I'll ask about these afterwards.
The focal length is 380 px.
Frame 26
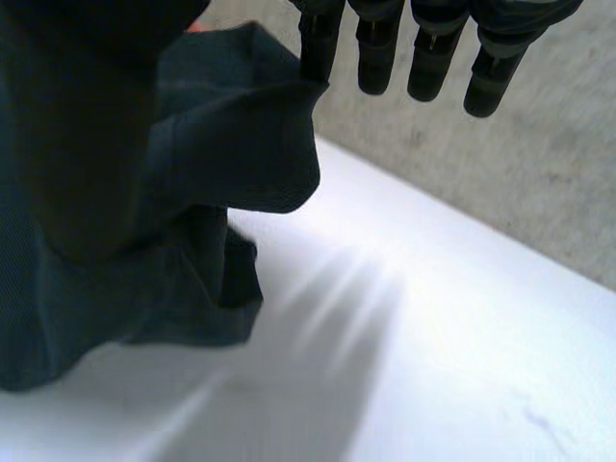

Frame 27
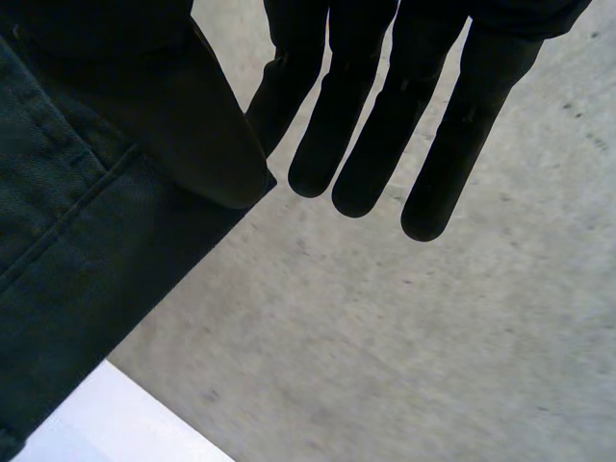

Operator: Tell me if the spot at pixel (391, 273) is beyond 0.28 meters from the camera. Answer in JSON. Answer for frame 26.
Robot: {"value": true}
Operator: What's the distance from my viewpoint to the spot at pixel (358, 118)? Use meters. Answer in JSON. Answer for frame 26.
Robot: {"value_m": 0.636}
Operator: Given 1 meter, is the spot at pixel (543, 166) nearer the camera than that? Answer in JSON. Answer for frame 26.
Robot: {"value": true}
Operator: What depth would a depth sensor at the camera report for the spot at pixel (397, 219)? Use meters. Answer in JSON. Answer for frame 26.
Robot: {"value_m": 0.506}
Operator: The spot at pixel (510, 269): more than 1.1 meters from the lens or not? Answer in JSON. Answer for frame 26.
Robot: {"value": false}
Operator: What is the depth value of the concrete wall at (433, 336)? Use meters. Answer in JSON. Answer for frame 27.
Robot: {"value_m": 0.648}
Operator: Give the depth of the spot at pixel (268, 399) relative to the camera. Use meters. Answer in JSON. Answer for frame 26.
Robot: {"value_m": 0.212}
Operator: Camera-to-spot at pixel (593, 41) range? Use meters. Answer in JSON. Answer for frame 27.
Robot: {"value_m": 0.634}
